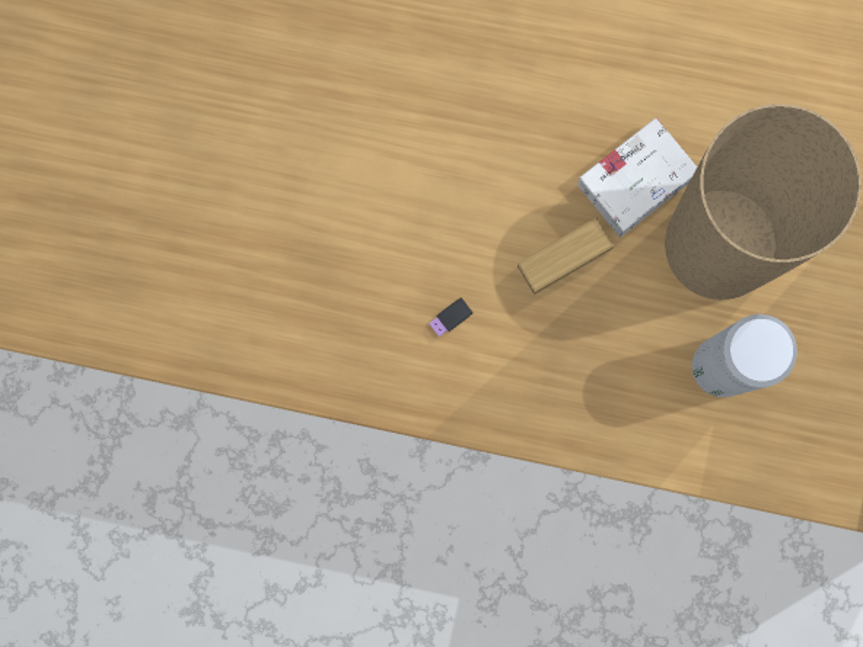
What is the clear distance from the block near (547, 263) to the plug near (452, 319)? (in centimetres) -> 5.3
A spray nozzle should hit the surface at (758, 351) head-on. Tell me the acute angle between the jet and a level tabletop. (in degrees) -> 90
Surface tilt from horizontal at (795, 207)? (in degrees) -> 88
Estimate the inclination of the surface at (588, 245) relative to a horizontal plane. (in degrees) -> 0
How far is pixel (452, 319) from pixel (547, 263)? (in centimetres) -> 9.4
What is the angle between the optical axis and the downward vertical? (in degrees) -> 9
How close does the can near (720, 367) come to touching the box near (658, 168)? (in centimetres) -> 11.5
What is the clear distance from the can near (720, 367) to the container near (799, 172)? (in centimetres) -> 2.7
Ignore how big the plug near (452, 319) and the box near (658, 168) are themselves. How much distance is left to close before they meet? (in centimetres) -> 14.0
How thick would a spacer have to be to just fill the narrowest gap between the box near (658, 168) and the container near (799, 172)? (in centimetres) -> 0.9
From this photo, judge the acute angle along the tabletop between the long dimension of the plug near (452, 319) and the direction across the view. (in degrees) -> 37
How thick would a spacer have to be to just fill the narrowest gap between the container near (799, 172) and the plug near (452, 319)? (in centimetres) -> 17.3
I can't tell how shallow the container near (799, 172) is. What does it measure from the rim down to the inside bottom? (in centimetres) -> 18.6
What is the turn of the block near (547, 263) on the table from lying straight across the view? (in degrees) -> 30
